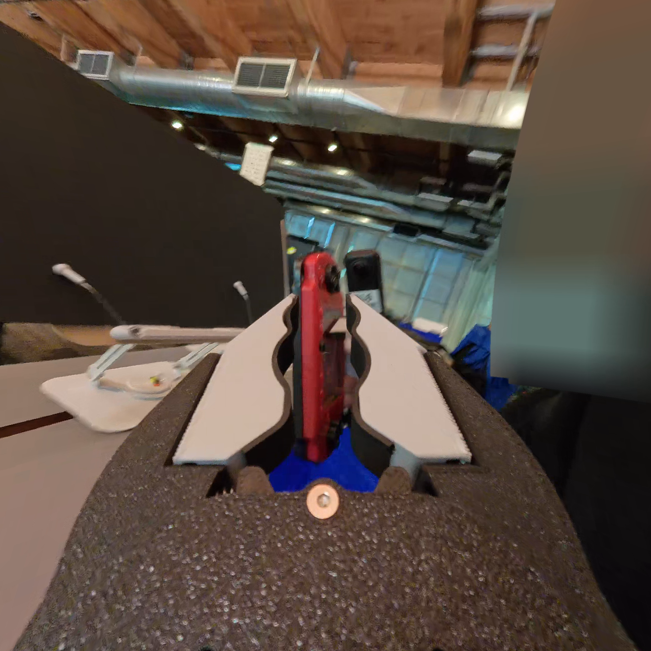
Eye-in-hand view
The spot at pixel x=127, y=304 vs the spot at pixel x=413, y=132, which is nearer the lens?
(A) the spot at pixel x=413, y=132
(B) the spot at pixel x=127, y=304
B
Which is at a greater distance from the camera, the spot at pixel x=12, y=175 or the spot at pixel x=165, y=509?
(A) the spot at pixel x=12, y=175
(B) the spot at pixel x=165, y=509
A
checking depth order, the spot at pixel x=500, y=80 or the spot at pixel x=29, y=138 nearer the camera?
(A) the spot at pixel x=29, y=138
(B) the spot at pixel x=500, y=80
A
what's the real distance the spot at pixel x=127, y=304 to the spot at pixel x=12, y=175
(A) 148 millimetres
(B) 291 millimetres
A
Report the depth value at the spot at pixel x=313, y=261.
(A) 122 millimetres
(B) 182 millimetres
B
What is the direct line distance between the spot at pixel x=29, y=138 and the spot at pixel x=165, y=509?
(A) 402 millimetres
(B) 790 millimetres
A
